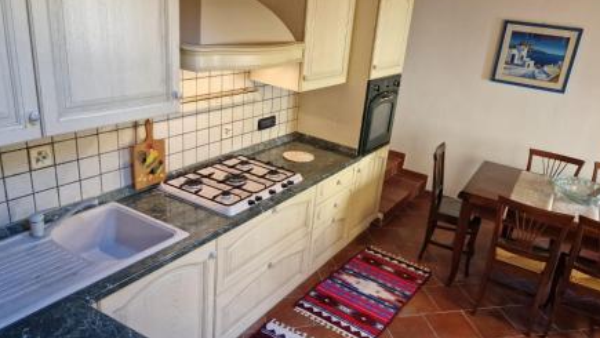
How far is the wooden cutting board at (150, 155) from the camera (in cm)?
229.1
